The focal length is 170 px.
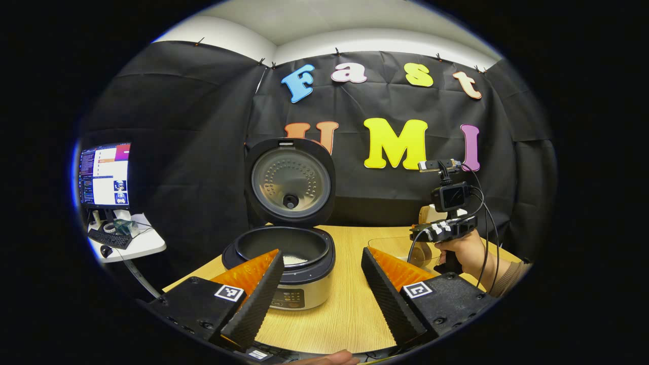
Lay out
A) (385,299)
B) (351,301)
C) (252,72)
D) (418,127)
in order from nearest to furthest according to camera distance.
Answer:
1. (385,299)
2. (351,301)
3. (418,127)
4. (252,72)

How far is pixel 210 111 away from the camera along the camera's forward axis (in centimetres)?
66.7

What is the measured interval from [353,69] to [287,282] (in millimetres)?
1106

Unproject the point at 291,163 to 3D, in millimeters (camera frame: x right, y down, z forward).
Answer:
(-70, -48, 339)

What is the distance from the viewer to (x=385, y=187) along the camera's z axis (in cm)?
73.4

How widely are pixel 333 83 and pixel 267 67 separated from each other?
60.5 cm

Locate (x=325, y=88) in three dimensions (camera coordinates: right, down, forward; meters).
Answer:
(0.012, -0.631, 0.792)

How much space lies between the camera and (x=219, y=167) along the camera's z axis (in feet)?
2.522

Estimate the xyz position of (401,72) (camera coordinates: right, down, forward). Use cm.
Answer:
(44.4, -72.5, 62.4)

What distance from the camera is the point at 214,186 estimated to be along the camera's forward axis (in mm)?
753

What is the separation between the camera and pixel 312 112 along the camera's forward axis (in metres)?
0.824

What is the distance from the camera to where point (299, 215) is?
37.4 centimetres

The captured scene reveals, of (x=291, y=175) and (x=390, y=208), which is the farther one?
(x=390, y=208)

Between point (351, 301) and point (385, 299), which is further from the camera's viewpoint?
point (351, 301)

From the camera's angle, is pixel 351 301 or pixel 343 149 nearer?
pixel 351 301

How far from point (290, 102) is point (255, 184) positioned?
0.759 metres

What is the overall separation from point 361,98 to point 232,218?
3.513ft

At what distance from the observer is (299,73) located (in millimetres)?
821

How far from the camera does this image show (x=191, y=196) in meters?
0.651

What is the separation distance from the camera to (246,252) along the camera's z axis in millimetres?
268

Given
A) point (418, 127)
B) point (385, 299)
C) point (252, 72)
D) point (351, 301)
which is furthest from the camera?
point (252, 72)

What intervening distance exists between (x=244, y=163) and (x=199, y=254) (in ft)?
2.330

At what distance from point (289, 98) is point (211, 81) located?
0.542 metres
